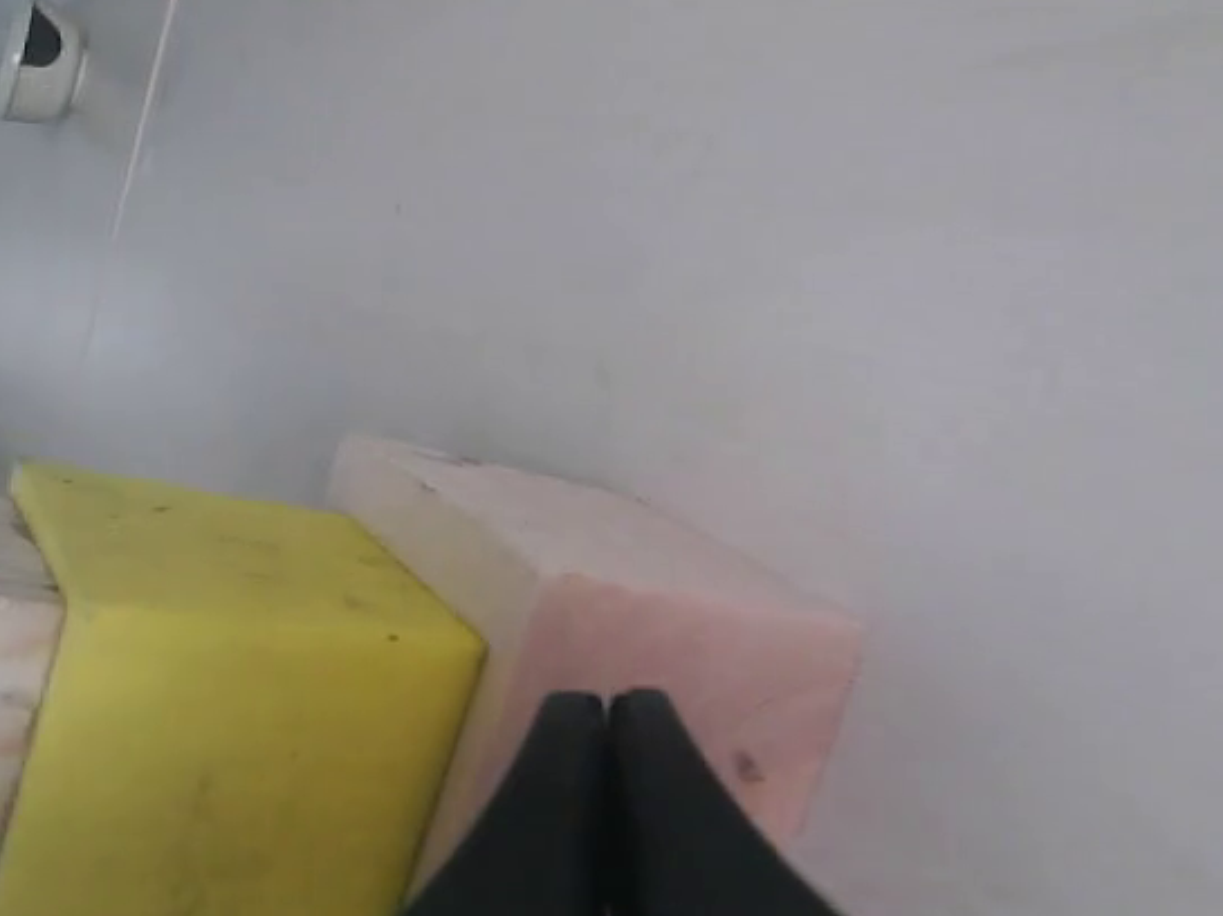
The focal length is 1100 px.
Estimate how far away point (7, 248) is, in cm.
115.4
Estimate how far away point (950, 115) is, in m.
0.225
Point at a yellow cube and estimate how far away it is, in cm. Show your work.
Location: (261, 683)
Edge pixels: (32, 746), (435, 791)
Span in pixels = √((435 − 32)² + (791 − 746)²) = 406 px
Physical span ≈ 5.9 cm
Distance from the camera = focal length × physical span / span in pixels = 1100 × 5.9 / 406 = 16.0 cm
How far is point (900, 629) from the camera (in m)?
0.210
